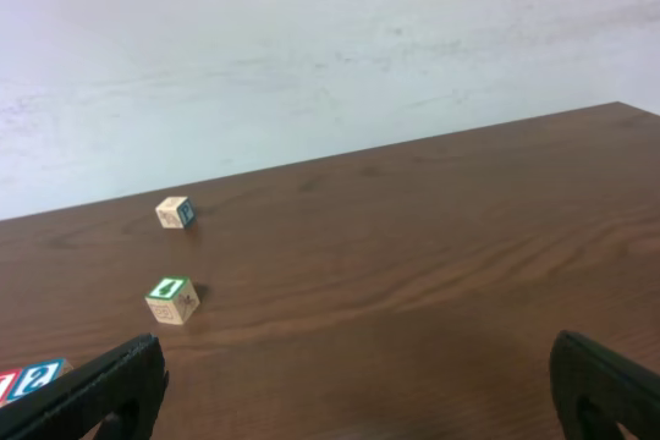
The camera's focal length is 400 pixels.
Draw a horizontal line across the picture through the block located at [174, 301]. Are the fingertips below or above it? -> Below
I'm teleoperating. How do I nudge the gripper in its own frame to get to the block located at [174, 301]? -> 6.1 in left; 5.4 in down; 8.2 in forward
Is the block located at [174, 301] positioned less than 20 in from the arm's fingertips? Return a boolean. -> True
